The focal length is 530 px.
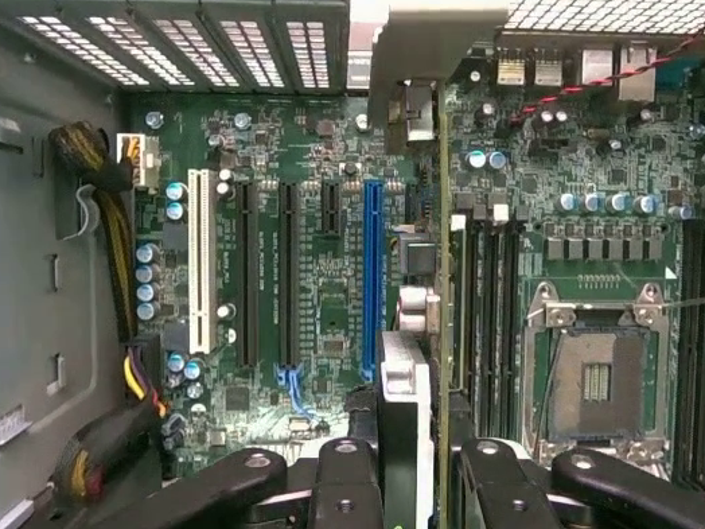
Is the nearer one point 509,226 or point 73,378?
point 73,378

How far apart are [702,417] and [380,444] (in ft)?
0.76

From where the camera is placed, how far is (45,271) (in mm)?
199

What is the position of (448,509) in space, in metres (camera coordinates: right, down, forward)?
(0.022, 0.055, 0.120)

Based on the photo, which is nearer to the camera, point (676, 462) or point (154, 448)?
point (154, 448)

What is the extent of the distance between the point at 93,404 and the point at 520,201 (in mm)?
219

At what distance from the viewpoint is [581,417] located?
0.27 metres

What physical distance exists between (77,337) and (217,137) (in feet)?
0.35

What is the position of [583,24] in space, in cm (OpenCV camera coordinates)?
(9.6, -9.9, 21.2)

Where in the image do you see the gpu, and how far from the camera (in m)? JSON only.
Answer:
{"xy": [411, 403], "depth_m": 0.126}

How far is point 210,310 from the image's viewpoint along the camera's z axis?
254mm

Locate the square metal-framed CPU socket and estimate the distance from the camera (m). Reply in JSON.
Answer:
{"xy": [599, 376], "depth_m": 0.268}

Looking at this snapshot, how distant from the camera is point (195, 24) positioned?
6.55 inches

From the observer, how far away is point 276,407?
0.878 feet

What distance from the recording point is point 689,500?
0.288ft

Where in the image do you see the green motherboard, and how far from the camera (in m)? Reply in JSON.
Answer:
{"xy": [307, 308], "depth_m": 0.264}

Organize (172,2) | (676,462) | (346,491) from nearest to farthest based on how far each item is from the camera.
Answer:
(346,491), (172,2), (676,462)

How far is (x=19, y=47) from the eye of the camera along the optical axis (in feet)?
0.58

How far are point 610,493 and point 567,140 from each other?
0.19 meters

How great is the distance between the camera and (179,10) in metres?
0.15
